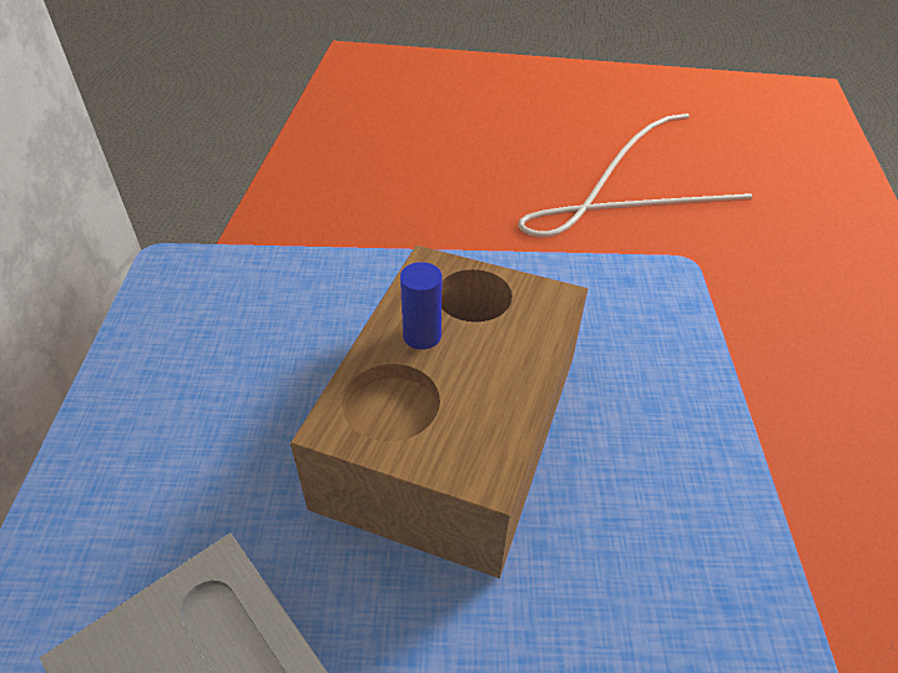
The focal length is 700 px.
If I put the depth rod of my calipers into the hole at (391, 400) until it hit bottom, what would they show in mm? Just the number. 11
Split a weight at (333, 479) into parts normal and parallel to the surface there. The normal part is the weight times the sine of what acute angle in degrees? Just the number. 0
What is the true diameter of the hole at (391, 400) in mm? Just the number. 46
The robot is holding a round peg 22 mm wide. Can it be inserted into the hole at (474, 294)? Yes.
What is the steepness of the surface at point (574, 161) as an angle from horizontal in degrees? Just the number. 0
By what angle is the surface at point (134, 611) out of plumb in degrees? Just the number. 90
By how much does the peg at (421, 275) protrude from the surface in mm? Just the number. 41
